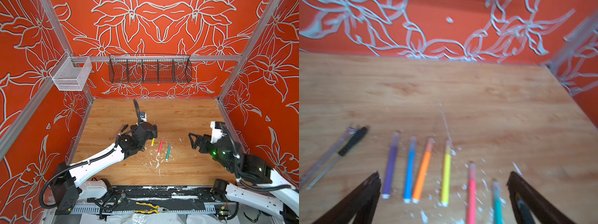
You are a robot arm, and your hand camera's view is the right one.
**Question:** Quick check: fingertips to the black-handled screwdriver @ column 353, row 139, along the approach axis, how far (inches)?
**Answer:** The black-handled screwdriver @ column 353, row 139: 7.0 in.

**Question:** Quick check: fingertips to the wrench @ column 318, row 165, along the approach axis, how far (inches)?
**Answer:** The wrench @ column 318, row 165: 5.2 in.

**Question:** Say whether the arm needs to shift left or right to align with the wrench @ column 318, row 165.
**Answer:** Left.

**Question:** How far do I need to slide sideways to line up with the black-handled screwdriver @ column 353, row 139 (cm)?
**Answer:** Just about 21.0 cm left.

